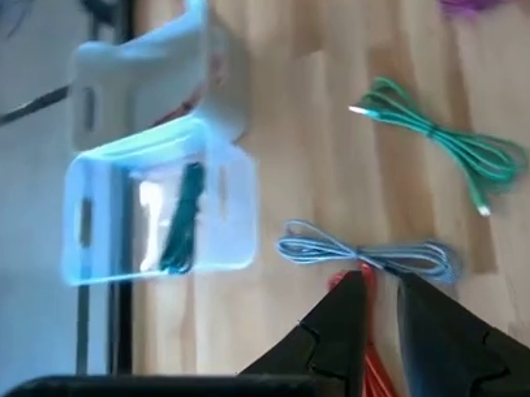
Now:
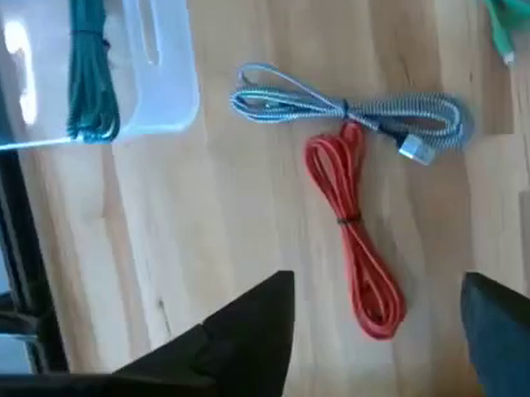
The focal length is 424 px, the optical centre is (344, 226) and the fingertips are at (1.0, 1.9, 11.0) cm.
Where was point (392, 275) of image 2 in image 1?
out of view
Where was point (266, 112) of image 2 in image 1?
[302, 255]
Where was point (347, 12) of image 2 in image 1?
[363, 183]
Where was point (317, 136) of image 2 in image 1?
[338, 273]
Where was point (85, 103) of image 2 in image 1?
[172, 246]
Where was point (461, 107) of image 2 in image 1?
[450, 250]
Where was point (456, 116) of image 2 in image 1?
[444, 258]
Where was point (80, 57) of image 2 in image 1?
[177, 217]
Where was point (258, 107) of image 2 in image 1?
[297, 251]
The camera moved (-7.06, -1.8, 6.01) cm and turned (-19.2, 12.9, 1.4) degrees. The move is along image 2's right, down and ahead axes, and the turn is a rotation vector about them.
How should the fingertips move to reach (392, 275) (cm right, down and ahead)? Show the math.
Same point in image 1: out of view, so can't triangulate
Estimated depth ≈ 31.3 cm
Right of the camera = (x − centre x) × depth / focal length = (392 − 344) × 31.3 / 424 = 3.5 cm
Down from the camera = (y − centre y) × depth / focal length = (275 − 226) × 31.3 / 424 = 3.6 cm
From the fingertips = (right, down, depth) − fingertips = (3.5, 3.6, 31.3) − (1.0, 1.9, 11.0) = (2.5, 1.7, 20.3) cm
Is that point where the fingertips would close? no
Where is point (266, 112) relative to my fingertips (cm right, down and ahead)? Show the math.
Same point in image 1: (302, 255)
Lens distortion: small
With the camera's turn undone = (302, 255) rotated by (19.2, -12.9, -1.4) degrees = (196, 110)
Disparity in x = 196 − 266 = -70 px
Pixels from centre = 196 − 344 = -148 px
Depth = (focal length × move right − pixels from centre × move ahead) / disparity = (424 × (-7.06) − (-148) × 6.01) / (-70) = (-2993.44 − (-889.48)) / (-70) = -2103.96 / (-70) = 30.1 cm
Right of the camera = (x − centre x) × depth / focal length = (266 − 344) × 30.1 / 424 = -5.5 cm
Down from the camera = (y − centre y) × depth / focal length = (112 − 226) × 30.1 / 424 = -8.1 cm
From the fingertips = (right, down, depth) − fingertips = (-5.5, -8.1, 30.1) − (1.0, 1.9, 11.0) = (-6.5, -10.0, 19.1) cm
Is that point where the fingertips would close? no
